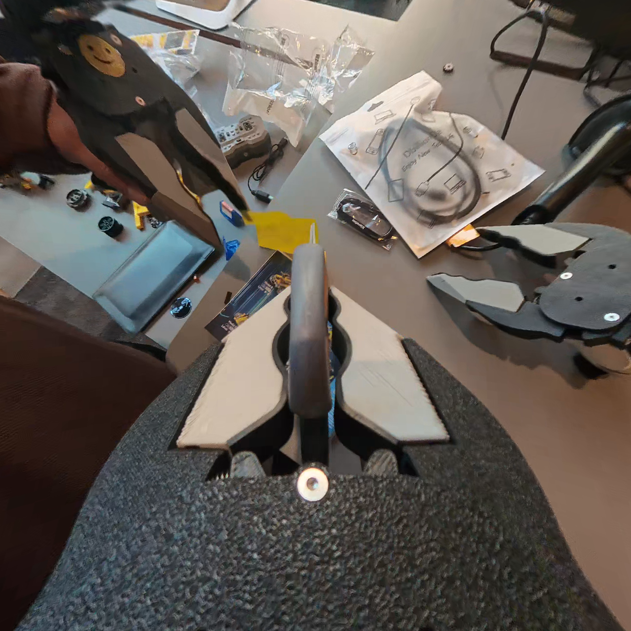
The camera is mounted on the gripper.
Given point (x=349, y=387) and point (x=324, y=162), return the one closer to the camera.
point (x=349, y=387)

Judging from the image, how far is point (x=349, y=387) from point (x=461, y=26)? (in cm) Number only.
58.9

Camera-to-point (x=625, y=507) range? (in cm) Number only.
22.4

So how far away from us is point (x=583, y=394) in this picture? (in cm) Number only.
25.0

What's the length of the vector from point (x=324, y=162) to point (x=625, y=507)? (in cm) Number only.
46.4

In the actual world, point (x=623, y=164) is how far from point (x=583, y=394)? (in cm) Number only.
24.4

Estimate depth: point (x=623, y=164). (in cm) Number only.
27.6

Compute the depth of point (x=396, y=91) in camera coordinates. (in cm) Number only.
35.0

